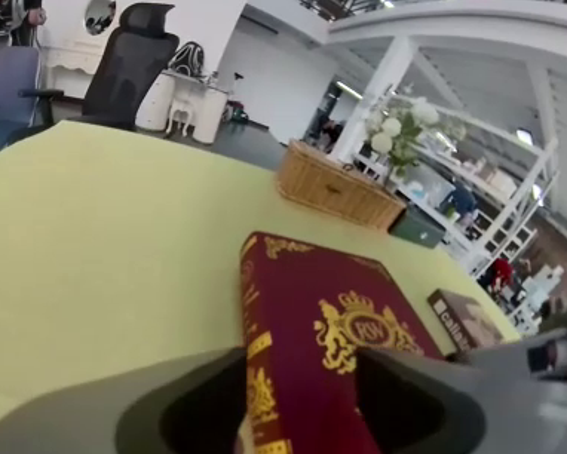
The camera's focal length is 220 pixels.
Operator: Of the spot at pixel [472, 160] and the spot at pixel [161, 63], which has the smaller depth?
Robot: the spot at pixel [161, 63]
Operator: From the camera's point of view, is the spot at pixel [132, 109] or the spot at pixel [269, 140] farther away?
Robot: the spot at pixel [269, 140]
Operator: What's the camera's distance to the spot at pixel [365, 98]?
Robot: around 8.4 feet
Operator: How far away does the spot at pixel [119, 347] sit from the point where this was shot?
Robot: around 0.4 feet
Operator: How far from the camera would you say the spot at pixel [362, 114] is?
Robot: around 8.5 feet
